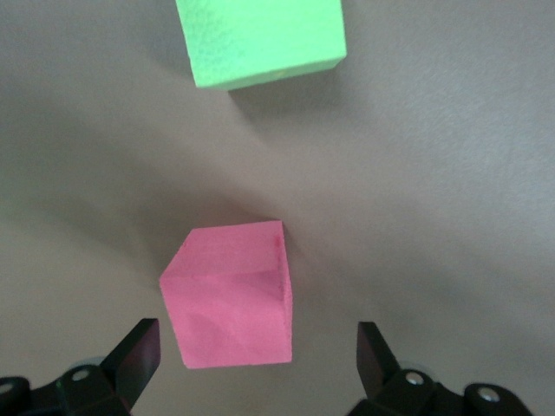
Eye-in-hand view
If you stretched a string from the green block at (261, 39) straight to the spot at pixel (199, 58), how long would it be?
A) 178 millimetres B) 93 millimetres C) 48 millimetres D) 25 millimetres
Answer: D
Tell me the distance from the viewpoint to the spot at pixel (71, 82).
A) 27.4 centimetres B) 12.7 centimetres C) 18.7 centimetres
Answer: C
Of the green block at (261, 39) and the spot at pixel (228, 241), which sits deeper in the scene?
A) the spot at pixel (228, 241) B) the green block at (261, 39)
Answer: A
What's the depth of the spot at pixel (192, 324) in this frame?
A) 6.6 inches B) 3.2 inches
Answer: A
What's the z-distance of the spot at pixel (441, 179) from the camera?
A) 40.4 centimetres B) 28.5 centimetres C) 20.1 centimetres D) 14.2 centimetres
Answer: C
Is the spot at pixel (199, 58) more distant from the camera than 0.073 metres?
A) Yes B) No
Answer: A
